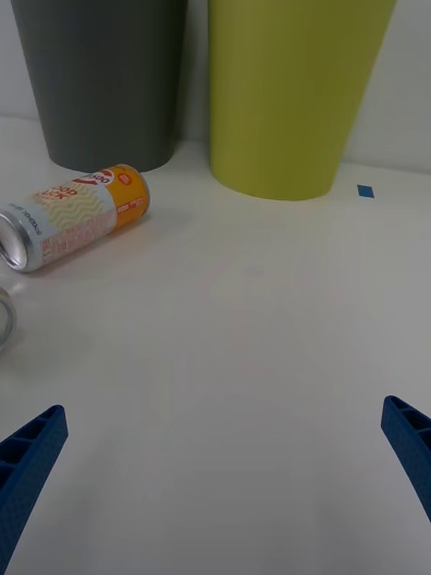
> Does the gray bin at 101,49 lie farther from the camera than the orange-and-white can at 70,218? Yes or no?
yes
> Which is closer: the spot at pixel 228,81, the spot at pixel 260,402?
the spot at pixel 260,402
> Say whether the light green bin at 293,72 sits closer to the lens than the spot at pixel 365,419 does. Yes or no?
no
> Estimate the distance from the camera to the spot at pixel 70,412.
around 0.236 meters
> Which is the far one, the spot at pixel 95,138 or the spot at pixel 93,457?
the spot at pixel 95,138
